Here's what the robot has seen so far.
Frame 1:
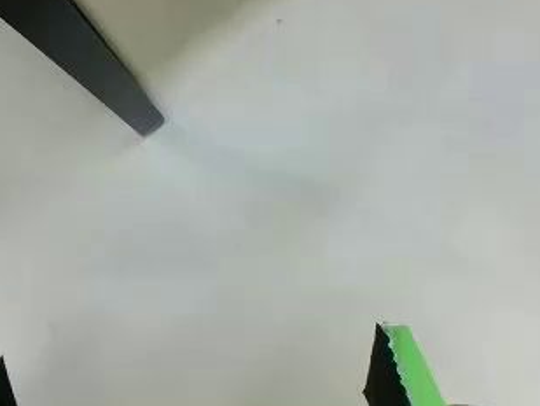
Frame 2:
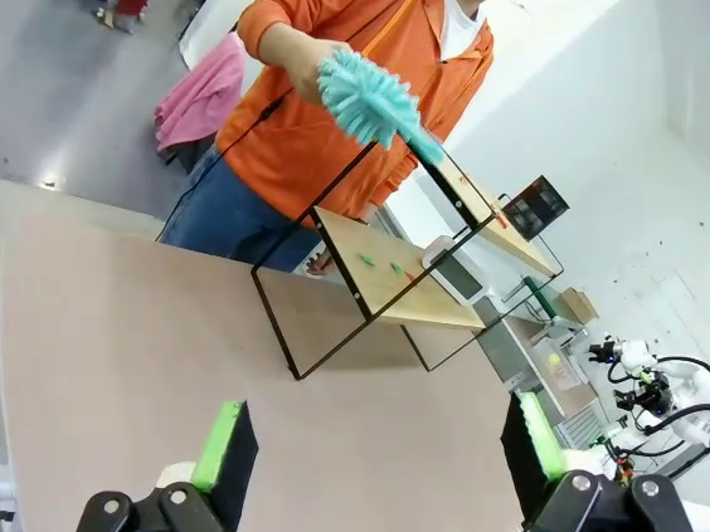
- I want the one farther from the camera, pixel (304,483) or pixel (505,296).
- Pixel (505,296)
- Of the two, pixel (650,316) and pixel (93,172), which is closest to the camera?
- Pixel (93,172)
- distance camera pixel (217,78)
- 231.6 cm
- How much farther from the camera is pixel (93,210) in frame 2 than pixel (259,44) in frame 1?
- 153.1 cm
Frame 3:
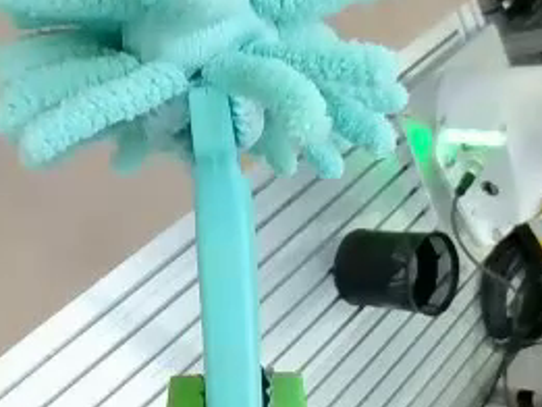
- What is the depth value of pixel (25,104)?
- 12.7 cm
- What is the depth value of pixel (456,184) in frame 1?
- 22.4 cm
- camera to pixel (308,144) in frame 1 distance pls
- 22.3 cm
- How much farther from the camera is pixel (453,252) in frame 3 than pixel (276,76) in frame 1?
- 52.6 cm
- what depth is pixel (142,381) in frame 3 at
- 61.0 cm
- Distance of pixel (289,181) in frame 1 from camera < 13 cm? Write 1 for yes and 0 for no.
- 0
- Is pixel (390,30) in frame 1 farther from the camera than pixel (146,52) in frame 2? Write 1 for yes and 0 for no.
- 0
